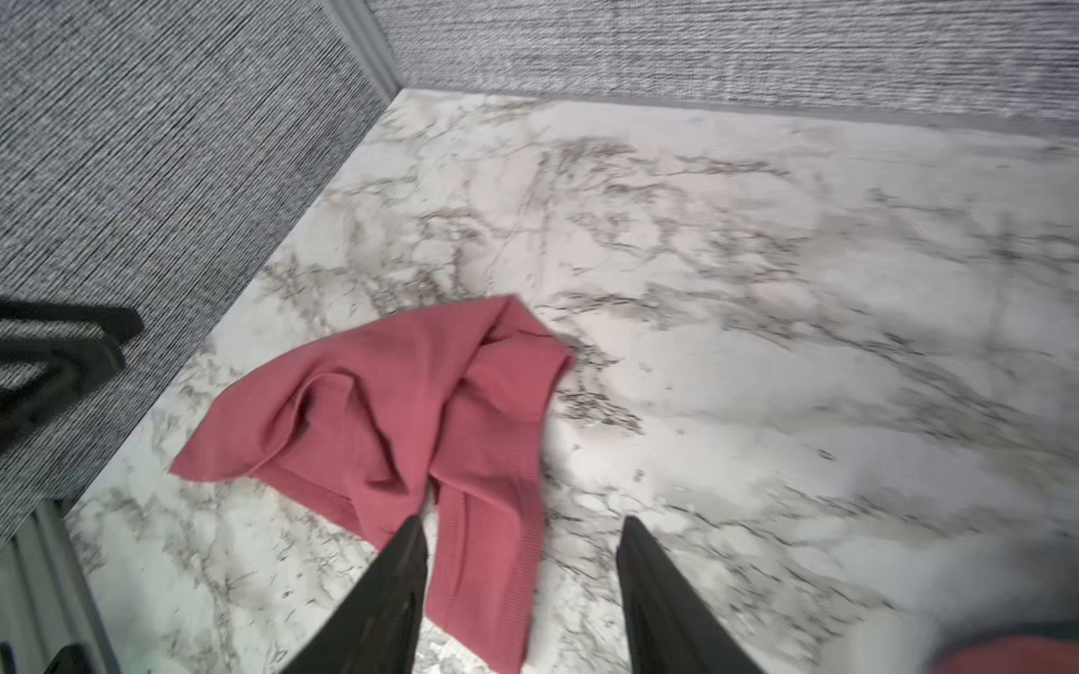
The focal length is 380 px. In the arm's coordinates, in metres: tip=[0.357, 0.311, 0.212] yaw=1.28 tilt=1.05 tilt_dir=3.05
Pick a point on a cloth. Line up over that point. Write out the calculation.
Cloth: pixel (413, 399)
Going straight down, the gripper lands at: (614, 557)
Error right in the picture ≈ -0.143 m
Error up in the picture ≈ 0.105 m
Picture right, in the arm's axes = (cos(yaw), sin(yaw)) = (cos(1.28), sin(1.28)) = (0.287, 0.958)
Picture up, in the arm's axes = (-sin(yaw), cos(yaw)) = (-0.958, 0.287)
Move = error right × picture right + error up × picture up = -0.143 × (0.287, 0.958) + 0.105 × (-0.958, 0.287) = (-0.142, -0.107) m
New position = tip + move = (0.357, 0.311) + (-0.142, -0.107) = (0.215, 0.204) m
Length of the move = √((-0.142)² + (-0.107)²) = 0.178 m
Already lined up (within 0.02 m)? 0.178 ≥ 0.02, so no
